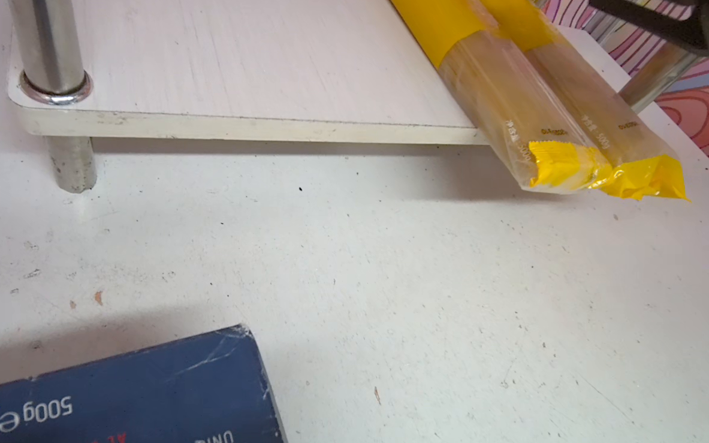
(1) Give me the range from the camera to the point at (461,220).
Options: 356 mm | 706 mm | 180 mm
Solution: 356 mm
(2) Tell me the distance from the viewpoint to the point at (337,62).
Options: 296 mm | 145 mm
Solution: 296 mm
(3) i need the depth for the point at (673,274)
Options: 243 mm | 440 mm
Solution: 440 mm
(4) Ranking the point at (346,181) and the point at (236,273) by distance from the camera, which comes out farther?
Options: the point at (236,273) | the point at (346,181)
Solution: the point at (346,181)
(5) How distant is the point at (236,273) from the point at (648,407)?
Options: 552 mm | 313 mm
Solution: 313 mm
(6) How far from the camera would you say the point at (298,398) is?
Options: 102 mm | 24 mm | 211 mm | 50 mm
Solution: 211 mm
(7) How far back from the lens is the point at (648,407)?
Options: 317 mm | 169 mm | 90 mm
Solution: 317 mm
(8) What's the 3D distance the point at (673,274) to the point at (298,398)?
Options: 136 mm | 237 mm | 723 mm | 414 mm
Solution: 414 mm
